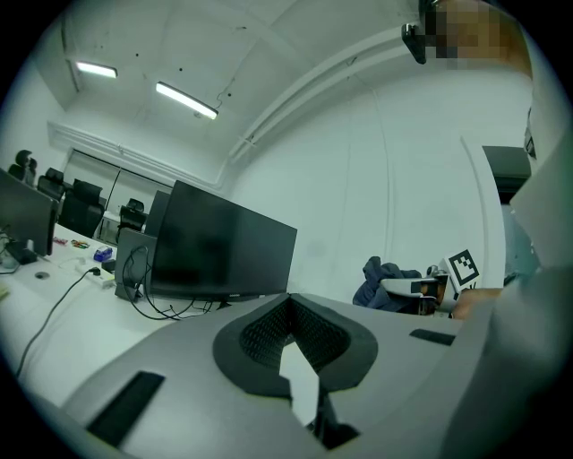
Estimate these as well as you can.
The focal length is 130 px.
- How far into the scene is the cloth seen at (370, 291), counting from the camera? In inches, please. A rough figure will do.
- approx. 9in
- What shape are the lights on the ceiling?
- Long, narrow strips
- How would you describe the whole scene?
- This is a fisheye view of a bright indoor workspace with white walls and strip lights on the ceiling. Dark monitors, loose cables and small items sit on a white desk at the left, with dark office chairs behind. At the right there is a bundle of dark bluish fabric near a device with a black-and-white marker, and part of a person is visible at the edge.
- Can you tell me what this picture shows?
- It shows a wide-angle view of a white-walled office or lab, with a gripper's dark fingers in front, black screens and cables on a white desk, and part of a person at the right.
